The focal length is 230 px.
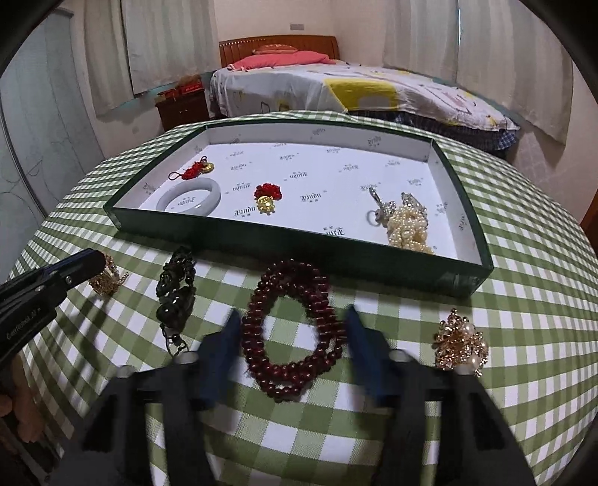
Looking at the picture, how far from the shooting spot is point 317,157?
255mm

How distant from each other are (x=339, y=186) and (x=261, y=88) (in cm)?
79.8

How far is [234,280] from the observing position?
0.494 ft

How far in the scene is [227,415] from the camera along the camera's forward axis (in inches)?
3.70

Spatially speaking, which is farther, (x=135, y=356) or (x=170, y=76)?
(x=170, y=76)

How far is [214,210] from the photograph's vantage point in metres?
0.201

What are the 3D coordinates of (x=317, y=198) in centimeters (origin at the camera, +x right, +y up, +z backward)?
(2.3, 5.2, -20.1)

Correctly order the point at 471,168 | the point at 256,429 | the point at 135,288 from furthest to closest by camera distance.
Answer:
the point at 471,168
the point at 135,288
the point at 256,429

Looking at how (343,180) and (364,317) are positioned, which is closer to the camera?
(364,317)

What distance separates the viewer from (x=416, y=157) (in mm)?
247

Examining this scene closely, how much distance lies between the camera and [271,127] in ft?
0.930

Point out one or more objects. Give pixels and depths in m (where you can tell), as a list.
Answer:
- dark red bead bracelet (292, 333)
- tray (299, 243): 0.130 m
- white bangle (189, 196)
- dark green bead pendant (178, 284): 0.144 m

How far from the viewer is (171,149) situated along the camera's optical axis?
0.831ft

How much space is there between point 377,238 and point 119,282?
0.215 meters

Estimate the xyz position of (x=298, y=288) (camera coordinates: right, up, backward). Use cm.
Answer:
(0.4, -1.9, -13.5)

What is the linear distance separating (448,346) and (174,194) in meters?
0.275

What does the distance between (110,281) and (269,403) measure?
155mm

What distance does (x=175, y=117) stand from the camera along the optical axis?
1620 millimetres
